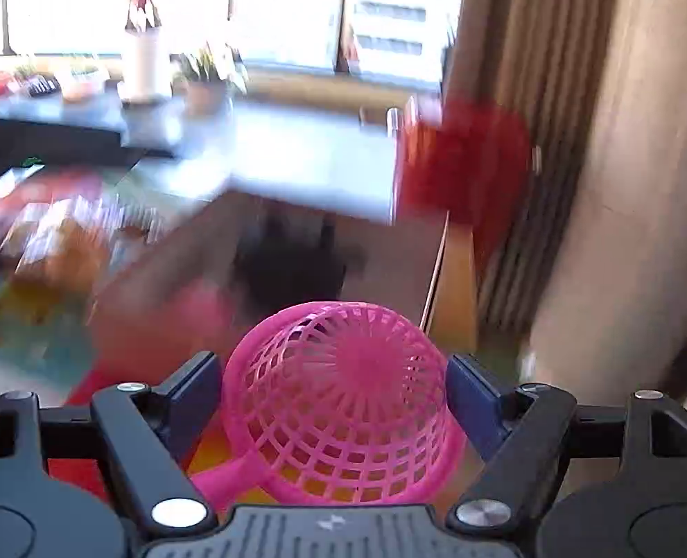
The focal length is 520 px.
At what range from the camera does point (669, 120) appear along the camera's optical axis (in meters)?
0.69

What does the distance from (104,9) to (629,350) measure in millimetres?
3517

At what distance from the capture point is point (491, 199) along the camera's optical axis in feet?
3.02

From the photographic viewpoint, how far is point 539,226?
1064mm

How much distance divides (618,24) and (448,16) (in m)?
2.12

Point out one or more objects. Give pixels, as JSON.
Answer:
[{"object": "pink net ball", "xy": [340, 416]}]

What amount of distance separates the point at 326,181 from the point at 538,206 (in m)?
1.16

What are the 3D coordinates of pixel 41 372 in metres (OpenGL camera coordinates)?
(-0.207, -0.067, -0.311)

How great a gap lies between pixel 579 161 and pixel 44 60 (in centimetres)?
360.2

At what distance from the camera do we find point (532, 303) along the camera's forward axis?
1.16 meters

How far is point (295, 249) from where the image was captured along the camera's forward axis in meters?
0.35

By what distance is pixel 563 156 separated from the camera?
977 millimetres

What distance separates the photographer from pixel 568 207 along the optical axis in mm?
1014

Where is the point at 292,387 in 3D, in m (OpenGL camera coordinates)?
(-0.013, -0.029, -0.135)

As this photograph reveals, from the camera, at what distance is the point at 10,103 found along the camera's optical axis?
276.9 cm

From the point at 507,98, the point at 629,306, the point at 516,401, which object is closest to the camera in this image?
the point at 516,401

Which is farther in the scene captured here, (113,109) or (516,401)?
(113,109)

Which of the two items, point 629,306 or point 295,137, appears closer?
point 629,306
